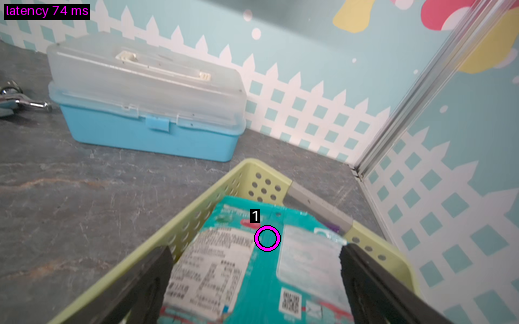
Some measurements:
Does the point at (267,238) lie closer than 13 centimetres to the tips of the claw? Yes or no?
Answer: Yes
